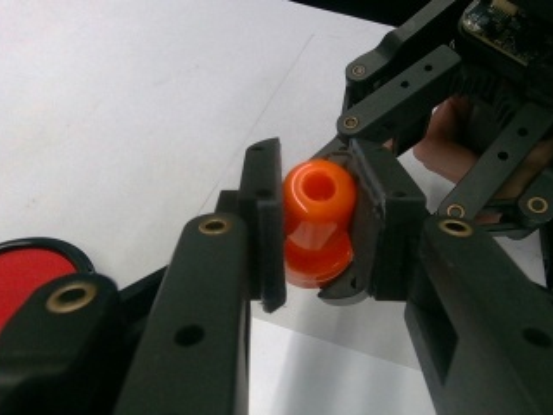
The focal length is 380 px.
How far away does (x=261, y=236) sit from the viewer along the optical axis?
7.9 cm

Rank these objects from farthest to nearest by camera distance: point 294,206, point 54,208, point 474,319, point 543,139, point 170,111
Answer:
point 170,111 > point 54,208 > point 543,139 > point 294,206 > point 474,319

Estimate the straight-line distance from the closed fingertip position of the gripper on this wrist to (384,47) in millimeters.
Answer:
72

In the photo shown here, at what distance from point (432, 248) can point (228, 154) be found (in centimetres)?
19.7

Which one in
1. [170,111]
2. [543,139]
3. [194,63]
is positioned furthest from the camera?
[194,63]

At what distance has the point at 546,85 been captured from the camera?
0.113 meters

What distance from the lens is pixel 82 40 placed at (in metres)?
0.319

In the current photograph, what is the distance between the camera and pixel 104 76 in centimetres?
29.0

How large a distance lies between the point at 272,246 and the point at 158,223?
0.145m

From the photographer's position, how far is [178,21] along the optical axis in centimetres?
35.5

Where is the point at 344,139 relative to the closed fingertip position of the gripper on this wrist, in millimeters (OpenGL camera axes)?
(16, 19, -24)

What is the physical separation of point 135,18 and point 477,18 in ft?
1.056

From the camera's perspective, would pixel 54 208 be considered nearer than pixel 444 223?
No

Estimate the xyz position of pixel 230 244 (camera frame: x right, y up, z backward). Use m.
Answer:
(-0.008, -0.007, -0.069)

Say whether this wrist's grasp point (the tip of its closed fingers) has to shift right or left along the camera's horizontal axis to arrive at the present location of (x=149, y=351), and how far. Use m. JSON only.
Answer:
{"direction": "left", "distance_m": 0.024}

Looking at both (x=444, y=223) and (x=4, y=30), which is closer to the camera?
(x=444, y=223)

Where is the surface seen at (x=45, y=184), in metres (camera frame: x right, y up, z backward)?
(-0.134, 0.013, -0.221)

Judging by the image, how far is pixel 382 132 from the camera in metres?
0.136

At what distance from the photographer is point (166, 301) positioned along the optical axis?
5.6cm

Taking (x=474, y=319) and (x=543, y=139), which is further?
(x=543, y=139)

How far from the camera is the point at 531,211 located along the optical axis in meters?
0.107

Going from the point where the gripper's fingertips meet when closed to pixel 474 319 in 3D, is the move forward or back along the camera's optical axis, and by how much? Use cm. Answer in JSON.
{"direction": "back", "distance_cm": 5.4}

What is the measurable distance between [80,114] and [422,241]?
0.259m

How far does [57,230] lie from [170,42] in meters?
0.204

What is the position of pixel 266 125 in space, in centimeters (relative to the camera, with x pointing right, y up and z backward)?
(-0.7, 5.9, -27.2)

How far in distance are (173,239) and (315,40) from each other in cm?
25.0

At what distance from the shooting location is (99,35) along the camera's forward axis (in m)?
0.327
